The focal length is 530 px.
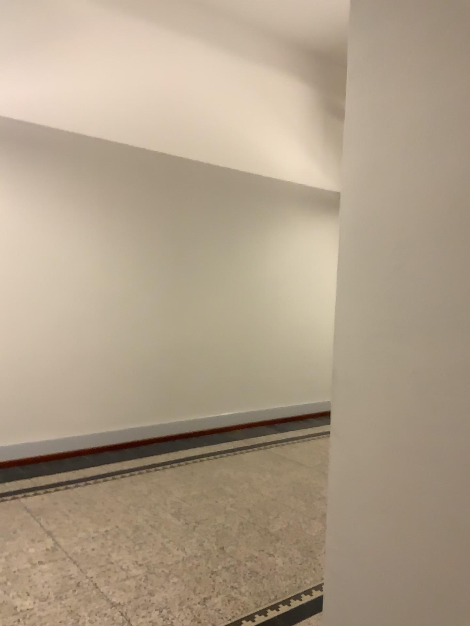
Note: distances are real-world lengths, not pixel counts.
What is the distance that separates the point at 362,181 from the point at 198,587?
224 centimetres

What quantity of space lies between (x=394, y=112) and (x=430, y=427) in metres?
1.02

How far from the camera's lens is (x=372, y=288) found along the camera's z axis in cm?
180

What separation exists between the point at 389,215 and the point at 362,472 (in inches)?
34.6

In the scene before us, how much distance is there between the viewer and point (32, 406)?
184 inches

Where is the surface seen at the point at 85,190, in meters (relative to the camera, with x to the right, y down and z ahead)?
(-1.39, -1.08, 4.92)

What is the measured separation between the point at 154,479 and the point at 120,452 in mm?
777

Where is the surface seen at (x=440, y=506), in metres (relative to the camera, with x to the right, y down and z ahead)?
(0.62, 0.60, 1.57)

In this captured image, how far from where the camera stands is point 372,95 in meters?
1.82

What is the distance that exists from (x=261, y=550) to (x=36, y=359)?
8.66 feet

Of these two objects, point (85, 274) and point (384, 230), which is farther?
point (85, 274)

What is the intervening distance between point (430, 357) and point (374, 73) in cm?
99

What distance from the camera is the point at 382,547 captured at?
1.74 m

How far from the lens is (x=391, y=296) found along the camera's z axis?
174 centimetres

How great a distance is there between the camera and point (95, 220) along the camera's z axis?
4988mm

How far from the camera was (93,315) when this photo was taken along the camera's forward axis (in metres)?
4.98

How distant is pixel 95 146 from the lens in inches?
196

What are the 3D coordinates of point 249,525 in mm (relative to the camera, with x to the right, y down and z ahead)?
(104, 1467, 3512)

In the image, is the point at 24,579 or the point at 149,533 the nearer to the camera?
the point at 24,579

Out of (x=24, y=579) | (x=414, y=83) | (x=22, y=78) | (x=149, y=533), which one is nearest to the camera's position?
(x=414, y=83)

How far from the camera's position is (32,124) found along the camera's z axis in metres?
4.57

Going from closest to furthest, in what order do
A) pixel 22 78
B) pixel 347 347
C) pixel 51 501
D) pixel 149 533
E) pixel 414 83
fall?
pixel 414 83, pixel 347 347, pixel 149 533, pixel 51 501, pixel 22 78

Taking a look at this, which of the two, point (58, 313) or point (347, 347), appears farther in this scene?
point (58, 313)
